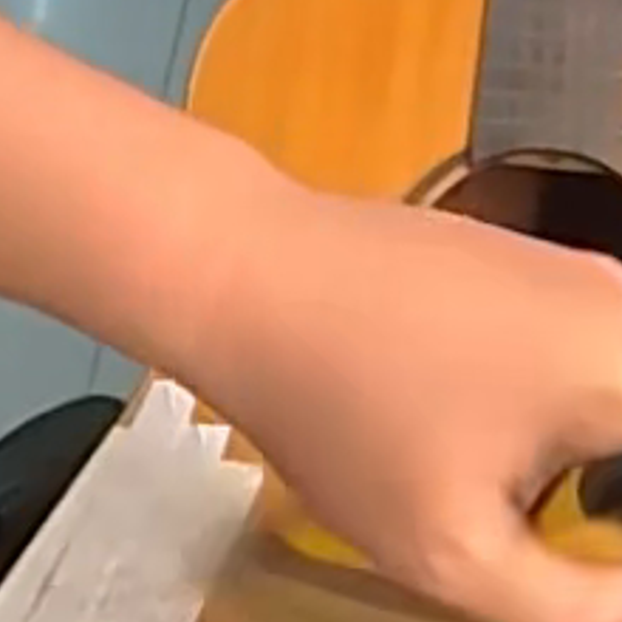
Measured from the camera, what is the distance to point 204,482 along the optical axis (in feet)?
1.86

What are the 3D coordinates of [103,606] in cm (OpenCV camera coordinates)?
(-7.0, 10.0, 55.8)

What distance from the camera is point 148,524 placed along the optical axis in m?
0.57

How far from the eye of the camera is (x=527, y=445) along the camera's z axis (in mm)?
354

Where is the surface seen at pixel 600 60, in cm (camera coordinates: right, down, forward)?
(11.2, -9.7, 61.1)

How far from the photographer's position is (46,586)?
56.6 cm

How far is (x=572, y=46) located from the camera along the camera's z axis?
24.04 inches

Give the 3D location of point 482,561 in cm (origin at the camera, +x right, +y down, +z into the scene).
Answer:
(3.8, 5.5, 35.7)

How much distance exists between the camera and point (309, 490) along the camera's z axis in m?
0.37

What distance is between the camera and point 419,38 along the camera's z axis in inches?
25.71

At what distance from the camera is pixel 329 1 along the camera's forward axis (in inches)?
25.69

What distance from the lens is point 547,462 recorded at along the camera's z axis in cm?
35.7
